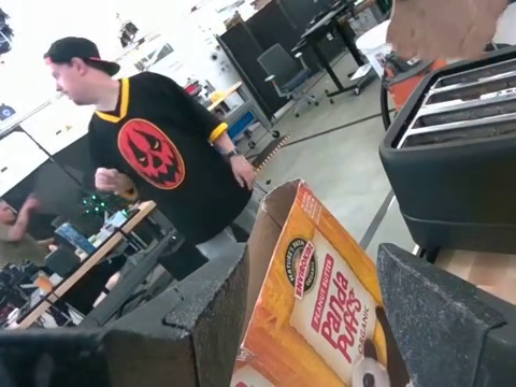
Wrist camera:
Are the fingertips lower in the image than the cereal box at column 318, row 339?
No
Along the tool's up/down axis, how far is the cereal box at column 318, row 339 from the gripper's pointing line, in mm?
Down: 115 mm
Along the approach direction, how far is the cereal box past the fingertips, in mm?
91 mm
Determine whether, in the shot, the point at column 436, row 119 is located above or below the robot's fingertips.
Above
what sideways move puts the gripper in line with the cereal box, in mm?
Right: 14 mm
